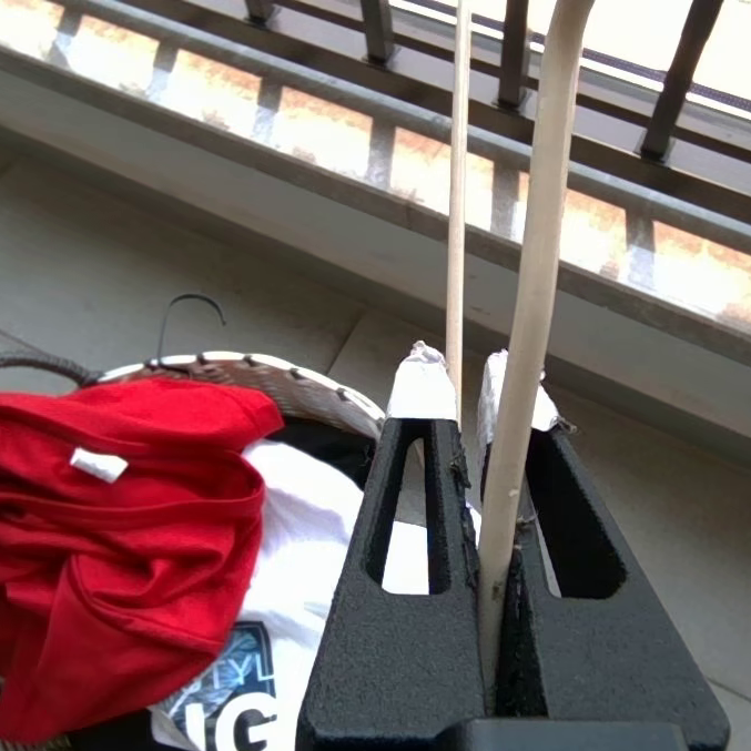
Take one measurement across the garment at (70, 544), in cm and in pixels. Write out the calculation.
True span ≈ 19.8 cm
Endpoints: (62, 397), (80, 726)
Apparent span = √((80 − 62)² + (726 − 397)²) = 329 px
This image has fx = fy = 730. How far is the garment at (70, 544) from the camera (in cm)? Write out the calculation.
Distance from the camera = focal length × true span ÷ apparent span = 730 × 19.8 ÷ 329 = 43.9 cm
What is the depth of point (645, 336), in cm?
65.4
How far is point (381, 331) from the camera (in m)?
0.894
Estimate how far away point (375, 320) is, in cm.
89.9
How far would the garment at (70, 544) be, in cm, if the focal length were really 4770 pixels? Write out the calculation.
Distance from the camera = focal length × true span ÷ apparent span = 4770 × 19.8 ÷ 329 = 287.1 cm
